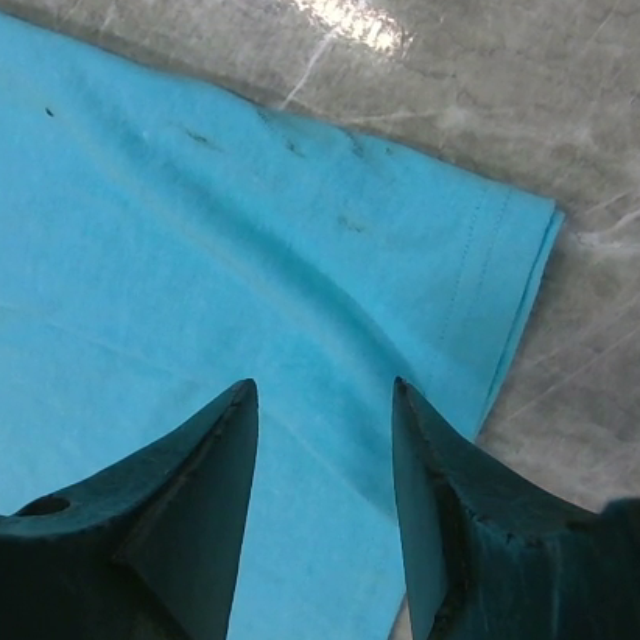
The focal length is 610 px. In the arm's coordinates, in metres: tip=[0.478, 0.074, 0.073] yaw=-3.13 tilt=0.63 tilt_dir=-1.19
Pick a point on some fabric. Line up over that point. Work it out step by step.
Fabric: pixel (84, 240)
Where the gripper would land: (369, 333)
Gap right in the picture ≈ -0.106 m
Gap up in the picture ≈ 0.025 m
Picture right, in the arm's axes = (cos(yaw), sin(yaw)) = (cos(-3.13), sin(-3.13)) = (-1.000, -0.012)
Picture up, in the arm's axes = (-sin(yaw), cos(yaw)) = (0.012, -1.000)
Move = gap right × picture right + gap up × picture up = -0.106 × (-1.000, -0.012) + 0.025 × (0.012, -1.000) = (0.106, -0.024) m
Goal = tip + move = (0.478, 0.074) + (0.106, -0.024) = (0.584, 0.050) m
Length of the move = √(0.106² + (-0.024)²) = 0.109 m
Lined up before the move (within 0.02 m)? 0.109 ≥ 0.02, so no
